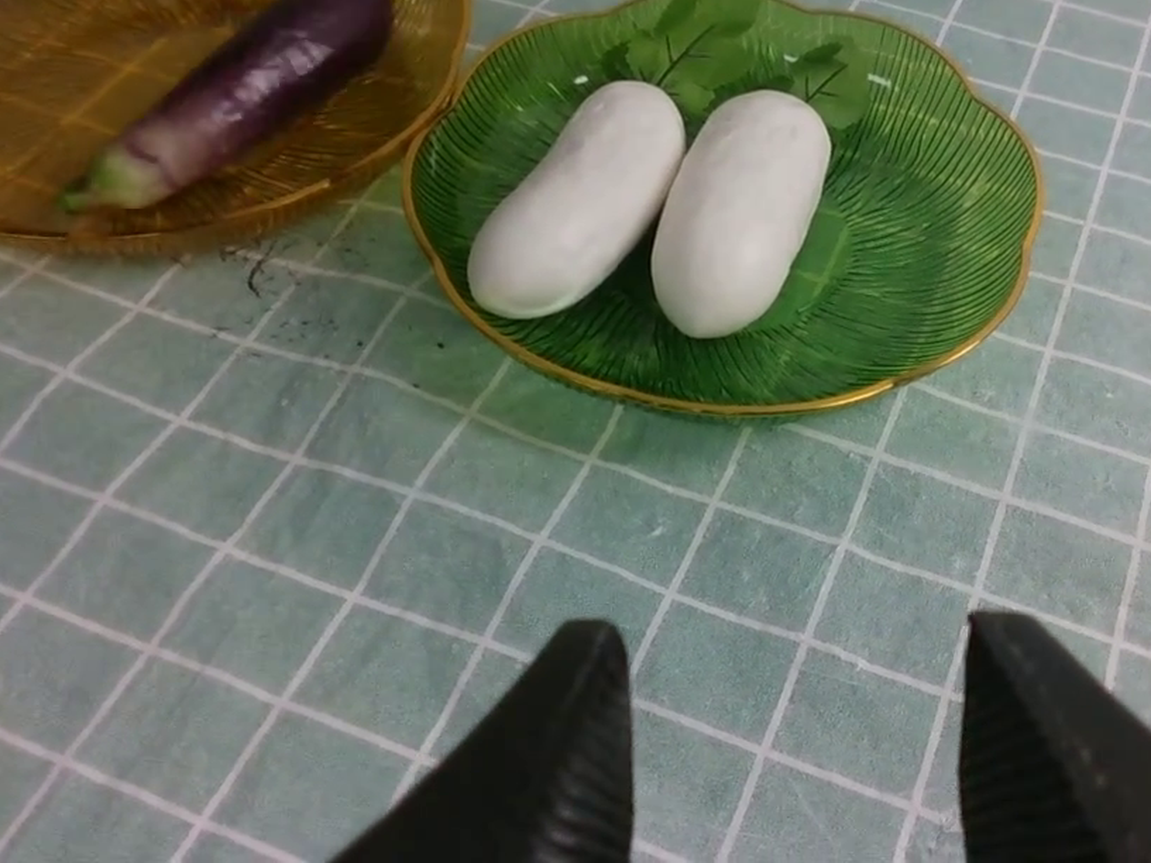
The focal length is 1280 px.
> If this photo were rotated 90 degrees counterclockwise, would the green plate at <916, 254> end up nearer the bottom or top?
Top
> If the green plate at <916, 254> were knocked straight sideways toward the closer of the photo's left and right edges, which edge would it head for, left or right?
Right
